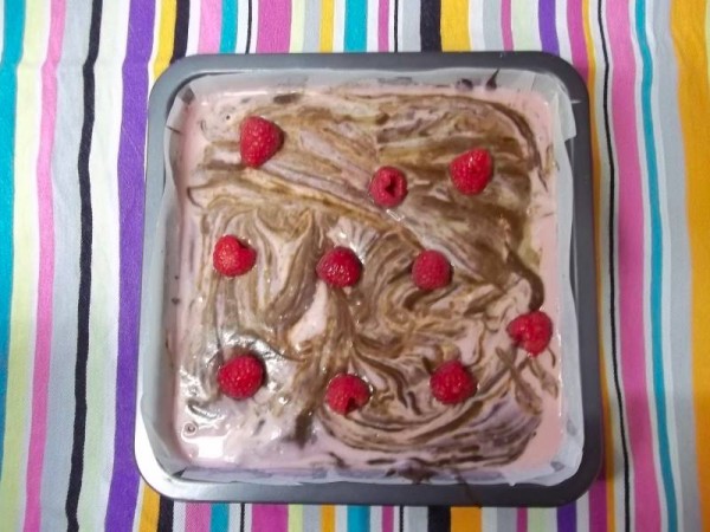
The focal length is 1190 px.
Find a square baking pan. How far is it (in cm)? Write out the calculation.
Position in the image: (362, 488)
Opposite edges: (149, 105), (596, 471)
Apparent size = √((596 - 149)² + (471 - 105)²) = 578 px
True size ≈ 29.1 cm
Distance = focal length × true size / apparent size = 1190 × 29.1 / 578 = 59.9 cm
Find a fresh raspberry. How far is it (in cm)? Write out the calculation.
Position in the image: (258, 141)
Opposite edges: (252, 167), (264, 118)
Apparent size = √((264 - 252)² + (167 - 118)²) = 50 px
True size ≈ 2.6 cm
Distance = focal length × true size / apparent size = 1190 × 2.6 / 50 = 61.9 cm
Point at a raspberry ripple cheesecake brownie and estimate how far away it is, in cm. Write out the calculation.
Position in the image: (367, 283)
Opposite edges: (335, 88), (402, 478)
Apparent size = √((402 - 335)² + (478 - 88)²) = 396 px
True size ≈ 20.4 cm
Distance = focal length × true size / apparent size = 1190 × 20.4 / 396 = 61.3 cm
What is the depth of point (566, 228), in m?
0.605
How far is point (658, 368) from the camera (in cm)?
63.5
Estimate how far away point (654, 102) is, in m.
0.645
